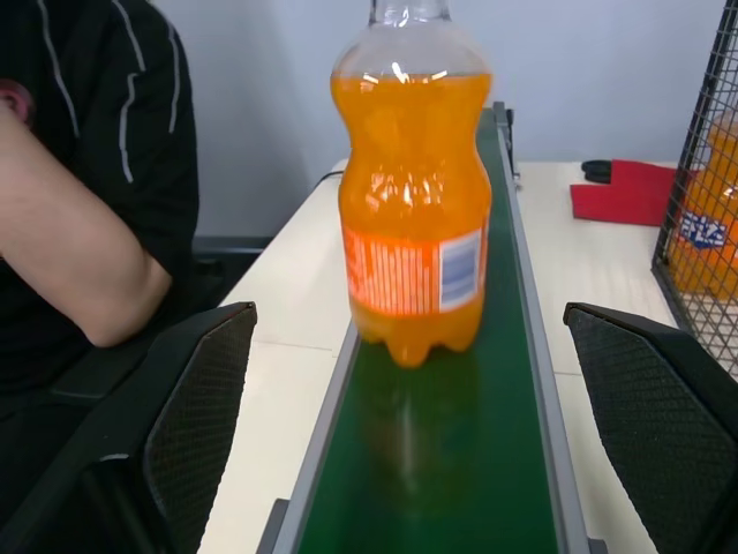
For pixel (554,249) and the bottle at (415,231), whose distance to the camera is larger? pixel (554,249)
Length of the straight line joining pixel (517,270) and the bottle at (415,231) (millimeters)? around 99mm
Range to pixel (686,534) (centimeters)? around 6.4cm
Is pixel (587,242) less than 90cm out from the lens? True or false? true
